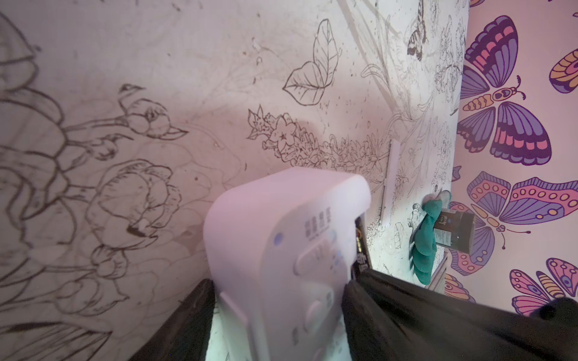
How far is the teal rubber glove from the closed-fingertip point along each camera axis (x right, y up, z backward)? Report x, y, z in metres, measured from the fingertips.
(0.234, -0.053, -0.224)
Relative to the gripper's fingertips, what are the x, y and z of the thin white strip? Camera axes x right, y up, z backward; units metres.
(0.135, 0.053, -0.148)
